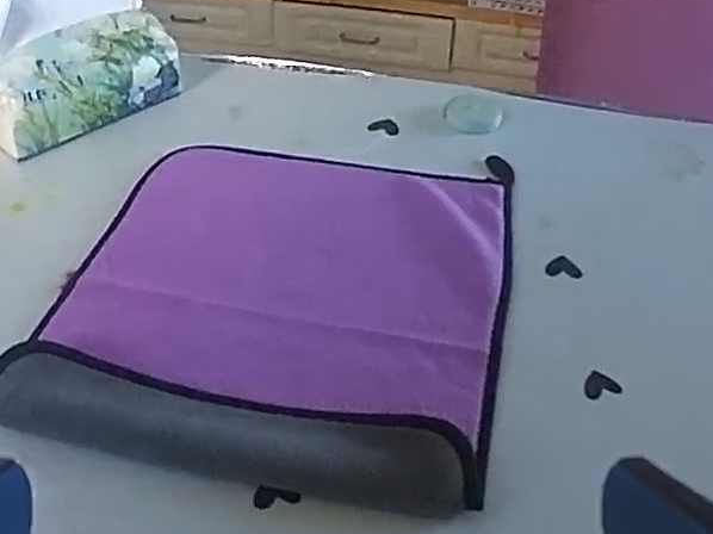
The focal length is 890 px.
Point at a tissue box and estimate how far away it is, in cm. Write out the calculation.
Location: (90, 73)
Endpoints: (55, 32), (96, 128)
Size in the image = sqrt((96 - 55)^2 + (128 - 32)^2) = 104 px
Physical size: about 9.2 cm
Distance from the camera = focal length * physical size / size in the image = 890 * 9.2 / 104 = 78.7 cm
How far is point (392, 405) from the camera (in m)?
0.520
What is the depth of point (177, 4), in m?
2.385
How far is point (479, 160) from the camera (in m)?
0.737
